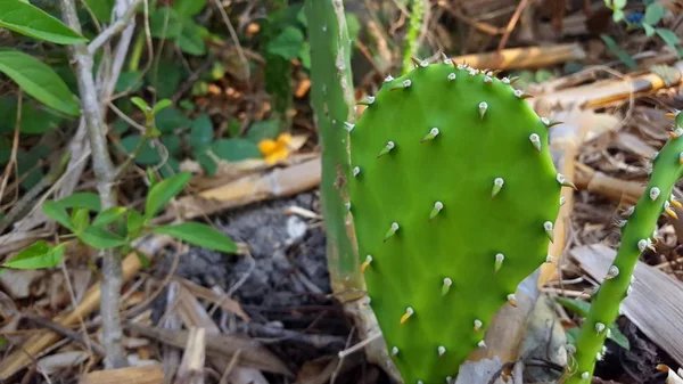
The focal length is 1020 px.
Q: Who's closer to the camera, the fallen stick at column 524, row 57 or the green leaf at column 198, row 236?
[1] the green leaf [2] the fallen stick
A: 1
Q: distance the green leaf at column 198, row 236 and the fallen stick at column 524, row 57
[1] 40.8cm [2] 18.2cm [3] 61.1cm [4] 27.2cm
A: 1
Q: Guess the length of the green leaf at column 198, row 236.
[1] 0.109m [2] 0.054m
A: 2
